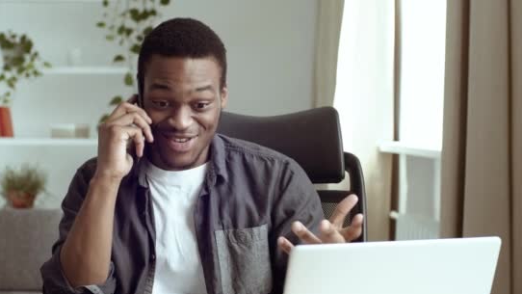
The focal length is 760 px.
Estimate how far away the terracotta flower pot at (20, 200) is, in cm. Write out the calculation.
Edge pixels: (5, 197), (35, 198)
Physical size ~ 17.5 cm
Apparent size = sqrt((35 - 5)**2 + (198 - 197)**2) = 30 px
Depth = focal length * physical size / apparent size = 760 * 17.5 / 30 = 443.3 cm
